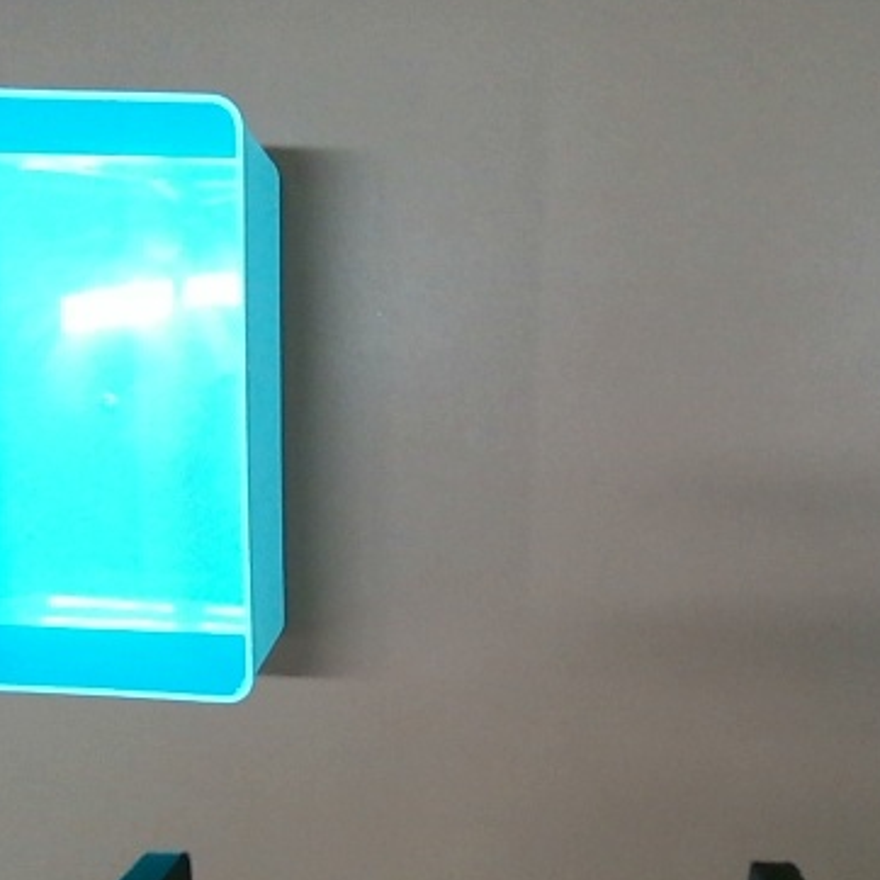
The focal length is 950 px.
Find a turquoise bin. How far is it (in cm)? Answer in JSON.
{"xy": [32, 271], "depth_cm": 58.7}
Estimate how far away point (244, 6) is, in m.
0.553
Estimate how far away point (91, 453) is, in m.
0.609
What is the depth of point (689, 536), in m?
0.610
